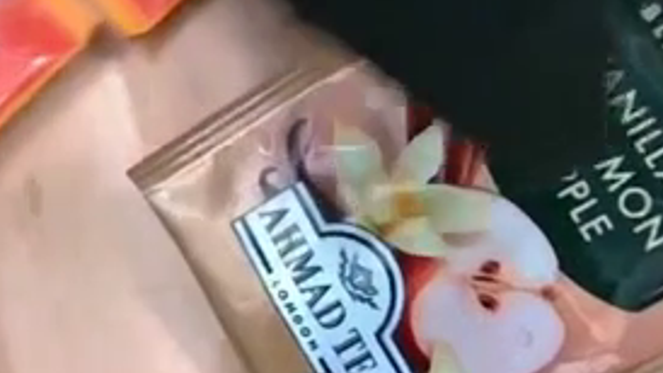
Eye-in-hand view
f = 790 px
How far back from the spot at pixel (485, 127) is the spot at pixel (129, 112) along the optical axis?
4.9 cm
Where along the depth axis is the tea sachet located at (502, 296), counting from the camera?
11.2 cm
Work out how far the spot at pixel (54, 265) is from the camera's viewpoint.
12.9 cm
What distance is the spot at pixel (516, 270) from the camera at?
11.3 cm
